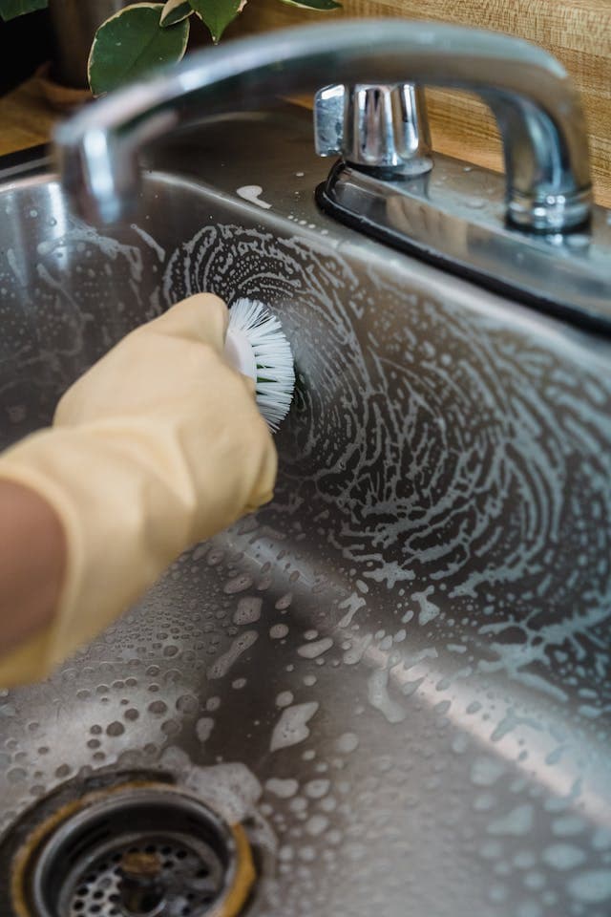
**Question:** What's the depth of the scrub brush in this frame? (Unit: meters) A rough figure will do. Format: JSON
**Answer:** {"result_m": 0.80}

**Question:** What's the depth of the faucet handle in this frame? (Unit: meters) A rough figure will do. Format: JSON
**Answer:** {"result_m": 0.77}

**Question:** What's the depth of the surface at [366, 267] in this frame? (Unit: meters) A rough figure will do. Format: JSON
**Answer:** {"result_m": 0.76}

**Question:** What's the depth of the surface at [368, 346] in this frame? (Unit: meters) A rough figure will do. Format: JSON
**Answer:** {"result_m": 0.77}

**Question:** What's the depth of the surface at [160, 492] in this frame? (Unit: meters) A rough figure will do. Format: JSON
**Answer:** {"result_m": 0.66}

**Question:** What's the depth of the surface at [51, 641] in this frame? (Unit: meters) A rough figure will do. Format: JSON
**Answer:** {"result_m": 0.63}

**Question:** Between the scrub brush at [262, 357] and the faucet handle at [374, 126], what's the distance? (Unit: meters) A rough figure will do. Format: JSON
**Answer:** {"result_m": 0.12}

